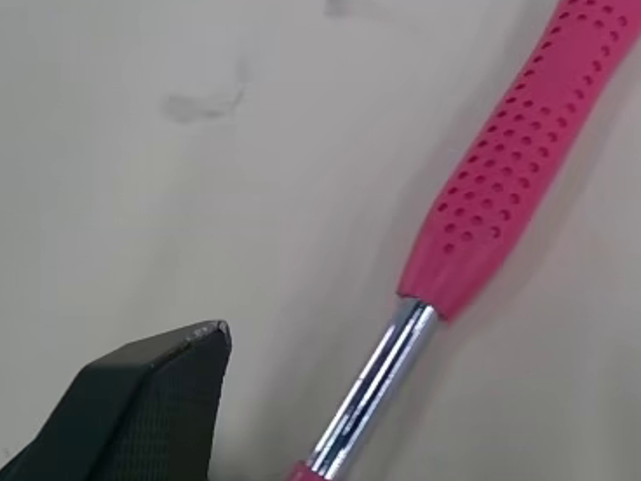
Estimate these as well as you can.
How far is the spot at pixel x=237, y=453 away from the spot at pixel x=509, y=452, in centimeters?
6.1 centimeters.
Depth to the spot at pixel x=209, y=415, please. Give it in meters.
0.095 meters.
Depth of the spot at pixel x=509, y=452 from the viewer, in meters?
0.141 meters.
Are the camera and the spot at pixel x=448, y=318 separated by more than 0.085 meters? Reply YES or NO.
YES.
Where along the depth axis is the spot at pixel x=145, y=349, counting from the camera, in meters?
0.085 meters.
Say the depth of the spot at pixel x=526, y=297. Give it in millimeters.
155 millimeters.
